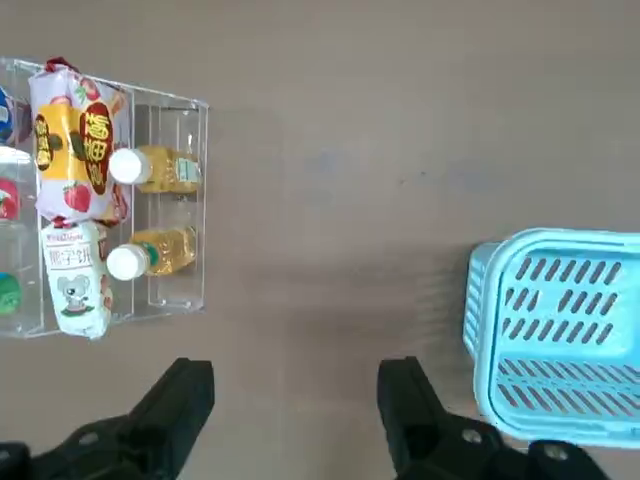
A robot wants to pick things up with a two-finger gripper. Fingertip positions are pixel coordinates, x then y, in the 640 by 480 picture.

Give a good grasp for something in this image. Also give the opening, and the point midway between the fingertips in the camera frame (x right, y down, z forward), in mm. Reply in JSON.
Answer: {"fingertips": [[124, 194], [158, 143]], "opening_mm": 75, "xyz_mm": [-217, -90, 460]}

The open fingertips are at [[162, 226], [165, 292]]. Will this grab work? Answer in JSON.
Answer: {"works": false, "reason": "slips"}

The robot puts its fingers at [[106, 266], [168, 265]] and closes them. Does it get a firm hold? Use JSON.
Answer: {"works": true}

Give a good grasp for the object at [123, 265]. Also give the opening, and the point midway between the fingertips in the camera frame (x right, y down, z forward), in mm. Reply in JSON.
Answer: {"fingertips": [[137, 226], [139, 291]], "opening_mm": 81, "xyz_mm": [-227, 18, 474]}

